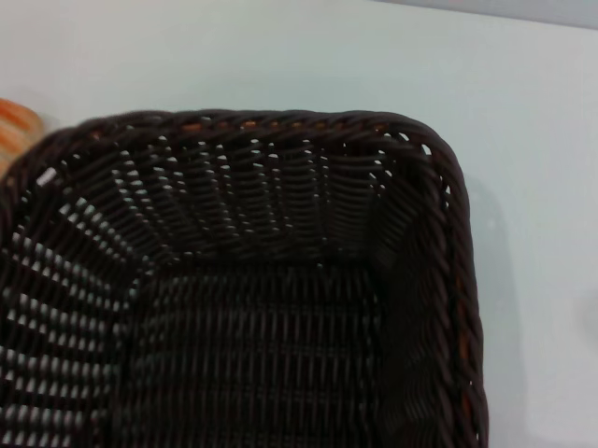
How do point (x=527, y=396) and point (x=542, y=133) compare, which is closer to the camera?
A. point (x=527, y=396) B. point (x=542, y=133)
=> A. point (x=527, y=396)
Is the gap between the camera and point (x=149, y=399) smaller than 69 centimeters?
A. Yes B. No
=> A. Yes
Tell me the distance from the viewpoint to point (x=144, y=405).
A. 18.0 centimeters B. 11.4 centimeters C. 28.5 centimeters
=> C. 28.5 centimeters
i need the depth for point (x=213, y=298)
A. 141.4 centimeters B. 66.0 centimeters C. 30.8 centimeters
=> C. 30.8 centimeters
What is the depth value of point (x=101, y=181)?
A. 6.0 centimeters B. 55.0 centimeters C. 26.4 centimeters D. 12.6 centimeters
=> C. 26.4 centimeters
From this vantage point, how far off is point (x=348, y=278)?
A. 69.4 centimeters B. 20.3 centimeters C. 30.6 centimeters D. 46.1 centimeters
=> C. 30.6 centimeters
